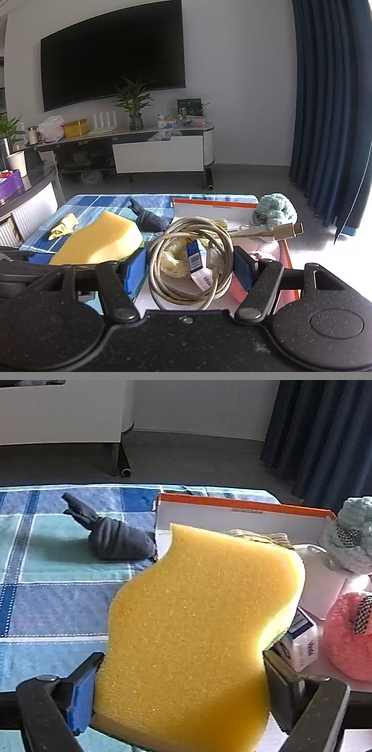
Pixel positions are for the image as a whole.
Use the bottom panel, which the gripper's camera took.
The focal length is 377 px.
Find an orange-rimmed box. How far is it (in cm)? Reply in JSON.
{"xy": [235, 505], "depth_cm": 44.0}
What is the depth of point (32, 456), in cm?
144.7
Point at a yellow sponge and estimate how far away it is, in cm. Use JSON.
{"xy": [205, 634], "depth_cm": 13.4}
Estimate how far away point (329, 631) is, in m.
0.305
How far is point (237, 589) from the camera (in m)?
0.146
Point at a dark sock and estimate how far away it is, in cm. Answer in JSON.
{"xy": [116, 538], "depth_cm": 37.6}
